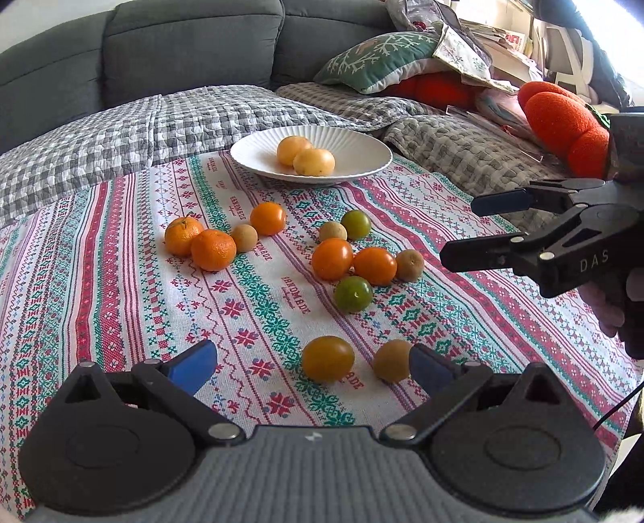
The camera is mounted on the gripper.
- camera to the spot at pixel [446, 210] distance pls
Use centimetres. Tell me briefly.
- The distance between the lens and the spot at pixel [446, 210] is 34.3 centimetres.
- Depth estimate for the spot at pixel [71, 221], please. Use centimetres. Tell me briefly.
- The range from the camera to the spot at pixel [71, 221] is 29.3 centimetres.
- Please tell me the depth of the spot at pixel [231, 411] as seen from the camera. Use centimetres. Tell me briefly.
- From the lens, the spot at pixel [231, 411] is about 15.4 centimetres away.
